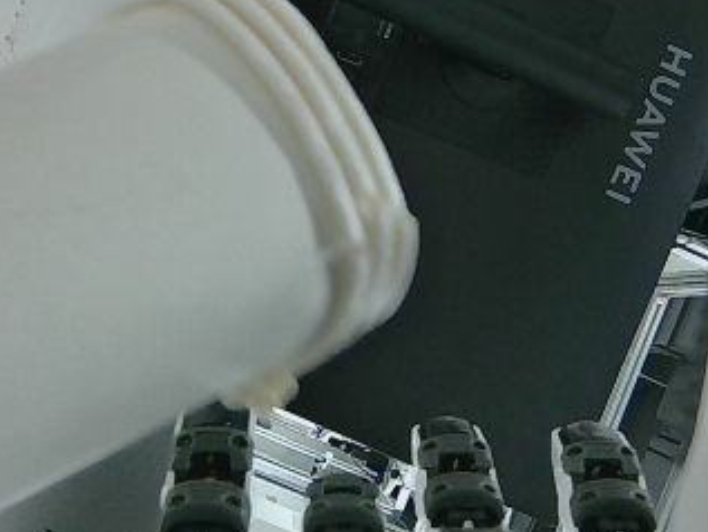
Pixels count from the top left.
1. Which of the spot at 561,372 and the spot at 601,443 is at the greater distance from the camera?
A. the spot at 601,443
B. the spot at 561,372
B
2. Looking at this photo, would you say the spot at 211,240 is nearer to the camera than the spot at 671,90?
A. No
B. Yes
B
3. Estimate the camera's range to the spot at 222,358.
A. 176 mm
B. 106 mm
A
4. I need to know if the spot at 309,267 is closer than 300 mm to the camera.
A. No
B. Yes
B
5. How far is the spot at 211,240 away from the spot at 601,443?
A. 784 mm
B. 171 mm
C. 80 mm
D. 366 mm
C
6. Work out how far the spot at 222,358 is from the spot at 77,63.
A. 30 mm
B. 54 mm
B
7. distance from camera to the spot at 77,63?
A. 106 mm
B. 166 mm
B
